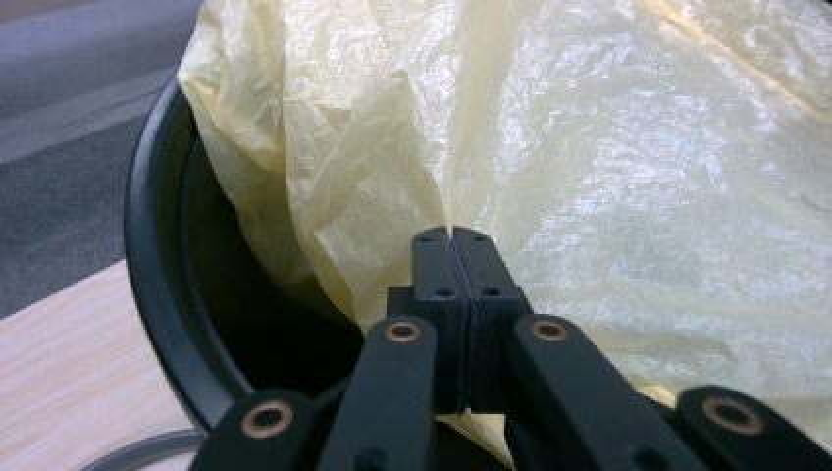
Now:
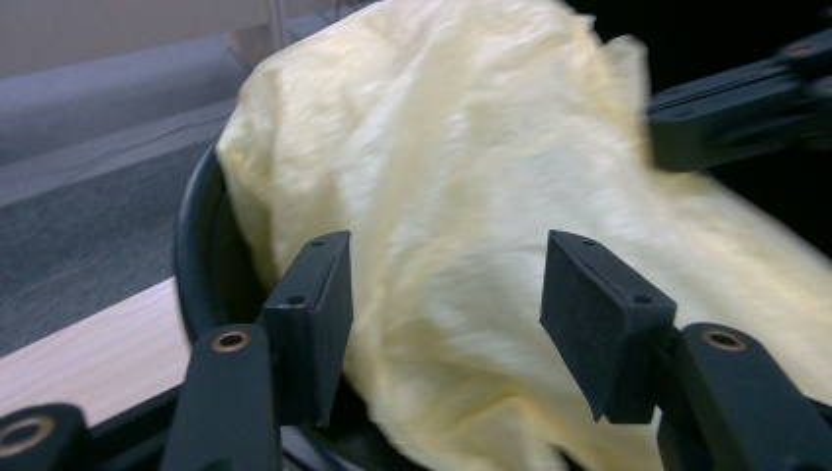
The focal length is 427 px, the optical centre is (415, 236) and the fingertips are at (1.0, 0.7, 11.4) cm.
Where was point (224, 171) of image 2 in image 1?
[193, 108]
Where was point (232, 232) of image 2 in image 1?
[211, 189]
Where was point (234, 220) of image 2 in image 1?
[212, 173]
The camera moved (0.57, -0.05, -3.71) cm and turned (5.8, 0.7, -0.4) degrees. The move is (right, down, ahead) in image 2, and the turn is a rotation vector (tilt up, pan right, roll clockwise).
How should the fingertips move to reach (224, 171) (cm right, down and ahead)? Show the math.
In image 1: (193, 108)
Lens distortion: small
With the camera's turn undone = (193, 108) rotated by (-5.8, -0.7, 0.4) degrees = (193, 152)
Parallax in x = 193 - 224 = -31 px
Pixels from centre = 193 - 415 = -222 px
Depth = (focal length · move right - pixels from centre · move ahead) / parallax = (427 · 0.57 - (-222) · (-3.71)) / (-31) = (243.39 - 823.62) / (-31) = -580.23 / (-31) = 18.7 cm
Right of the camera = (x - centre x) · depth / focal length = (224 - 415) · 18.7 / 427 = -8.4 cm
Down from the camera = (y - centre y) · depth / focal length = (171 - 236) · 18.7 / 427 = -2.8 cm
Offset = (right, down, depth) - fingertips = (-8.4, -2.8, 18.7) - (1.0, 0.7, 11.4) = (-9.4, -3.5, 7.3) cm
Is that point where the fingertips would close? no
